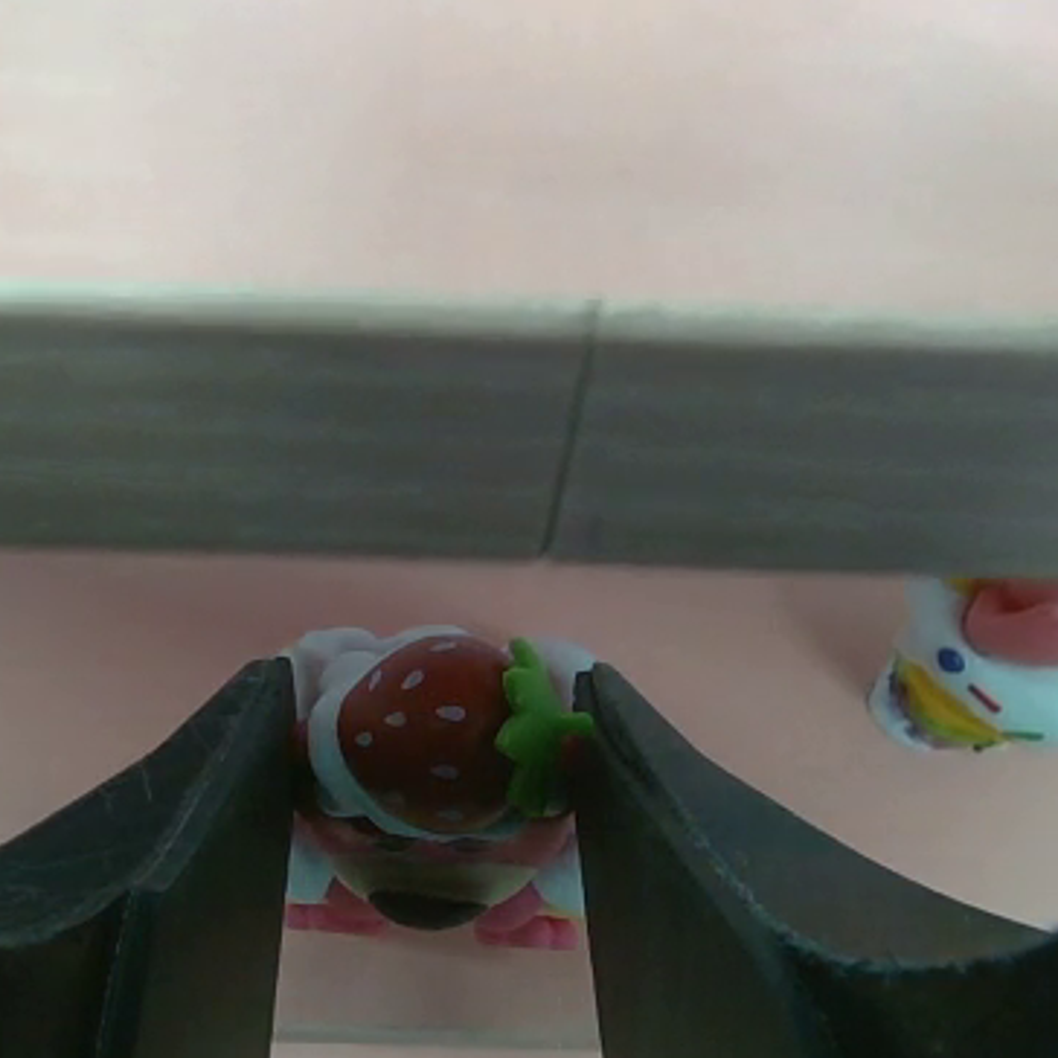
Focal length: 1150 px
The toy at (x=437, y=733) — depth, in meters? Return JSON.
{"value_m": 0.121}

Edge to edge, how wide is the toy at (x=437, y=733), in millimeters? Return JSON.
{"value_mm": 28}

